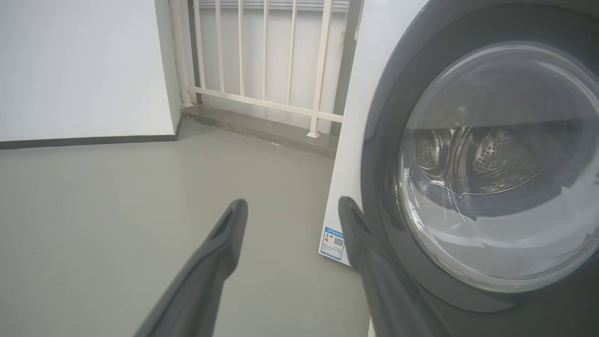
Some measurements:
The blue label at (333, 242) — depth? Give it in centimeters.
66.0 centimeters

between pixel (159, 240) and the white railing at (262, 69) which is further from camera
the white railing at (262, 69)

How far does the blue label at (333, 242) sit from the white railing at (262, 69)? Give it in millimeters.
1100 millimeters

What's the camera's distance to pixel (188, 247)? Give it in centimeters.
71.9 centimeters

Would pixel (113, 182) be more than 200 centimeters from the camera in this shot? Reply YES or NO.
NO

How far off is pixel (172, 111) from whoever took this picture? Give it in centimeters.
133.6 centimeters

